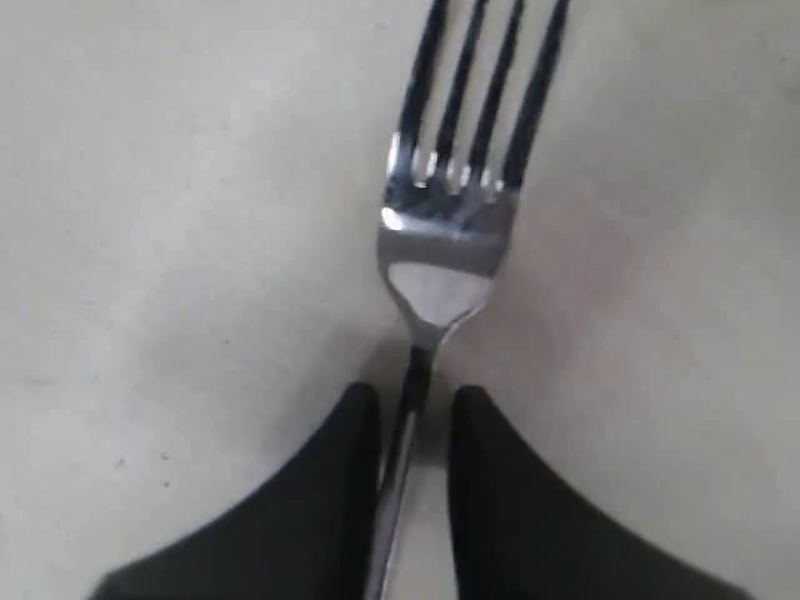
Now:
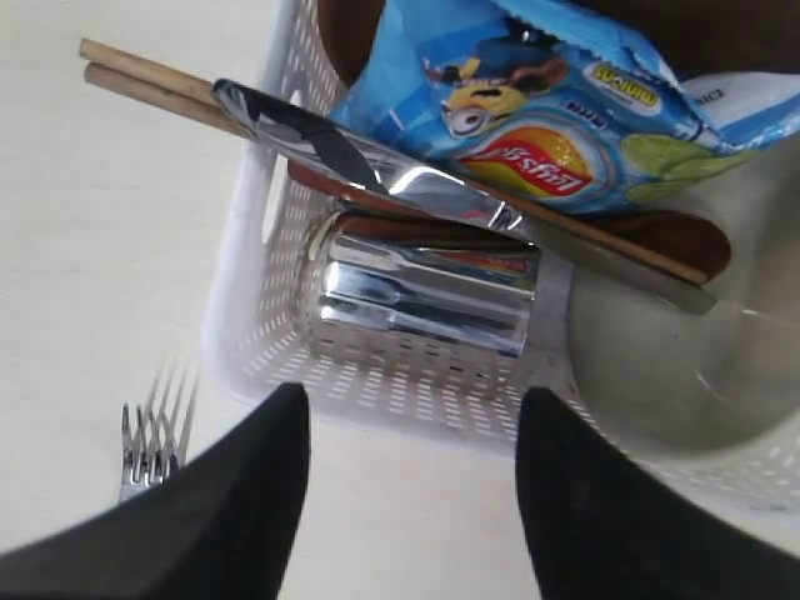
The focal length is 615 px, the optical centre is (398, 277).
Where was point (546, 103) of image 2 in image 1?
out of view
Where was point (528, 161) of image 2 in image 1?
out of view
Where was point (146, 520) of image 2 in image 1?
on the gripper
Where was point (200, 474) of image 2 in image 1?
on the gripper
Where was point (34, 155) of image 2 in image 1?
out of view
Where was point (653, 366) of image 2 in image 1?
out of view
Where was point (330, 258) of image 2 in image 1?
out of view
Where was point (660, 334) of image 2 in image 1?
out of view
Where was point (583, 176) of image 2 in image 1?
out of view
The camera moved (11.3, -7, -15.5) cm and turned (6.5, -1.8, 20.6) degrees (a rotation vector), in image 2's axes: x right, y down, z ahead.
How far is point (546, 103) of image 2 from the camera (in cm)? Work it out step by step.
Same point in image 1: out of view, so can't triangulate
Depth by eye ≈ 17.0 cm
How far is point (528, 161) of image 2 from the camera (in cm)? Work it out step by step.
Same point in image 1: out of view, so can't triangulate
Depth by eye ≈ 19.9 cm
